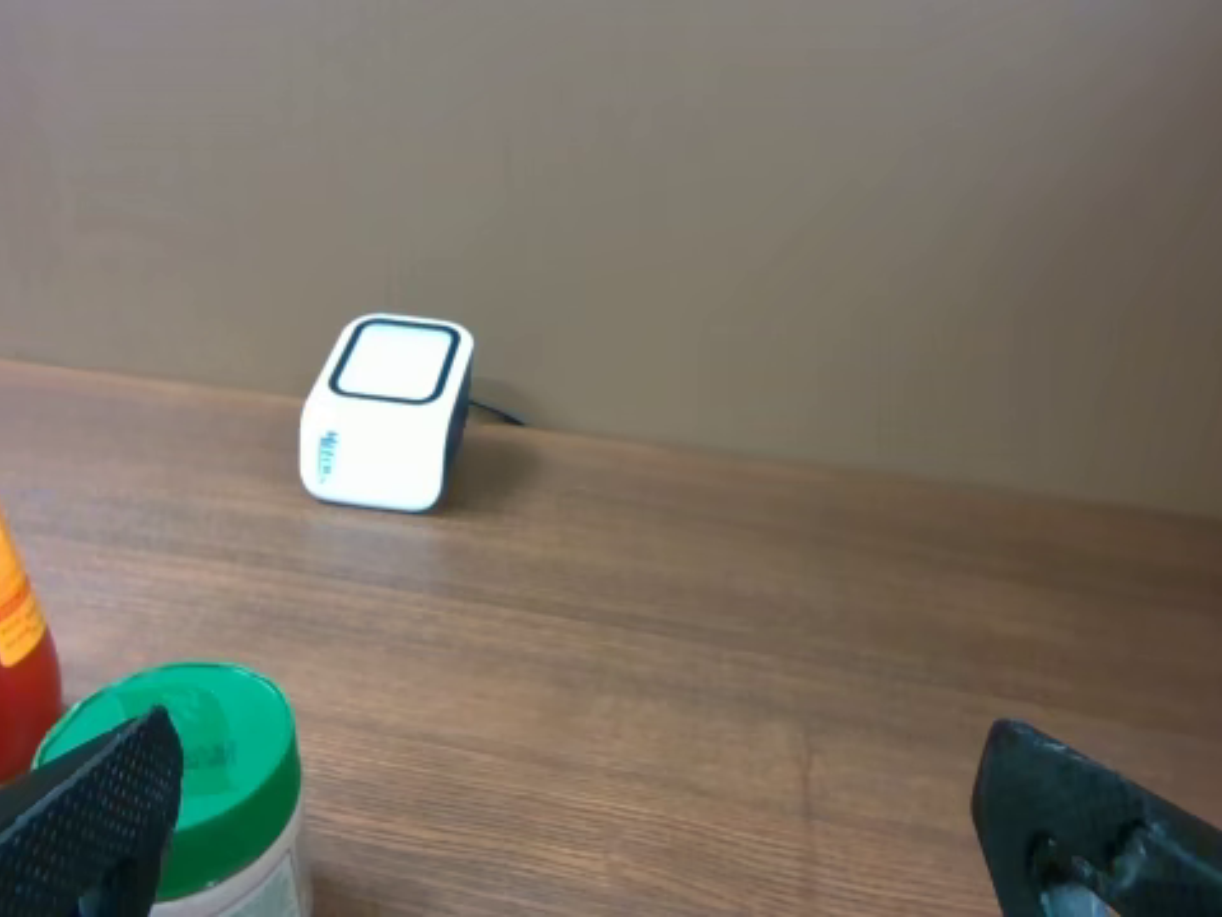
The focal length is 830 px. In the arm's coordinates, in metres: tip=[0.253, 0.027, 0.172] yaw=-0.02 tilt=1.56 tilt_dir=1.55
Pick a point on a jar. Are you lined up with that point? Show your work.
Jar: at (232, 867)
Going straight down, the gripper lands: below the image
Gap right in the image ≈ -0.075 m
Gap up in the image ≈ 0.068 m
Image right, in the arm's axes = (cos(yaw), sin(yaw)) = (cos(-0.02), sin(-0.02)) = (1.000, -0.020)
Image up, in the arm's axes = (-sin(yaw), cos(yaw)) = (0.020, 1.000)
Move = gap right × image right + gap up × image up = -0.075 × (1.000, -0.020) + 0.068 × (0.020, 1.000) = (-0.074, 0.070) m
New position = tip + move = (0.253, 0.027) + (-0.074, 0.070) = (0.179, 0.097) m
Distance to move = √((-0.074)² + 0.070²) = 0.102 m
Lined up (within 0.02 m)? 0.102 ≥ 0.02, so no
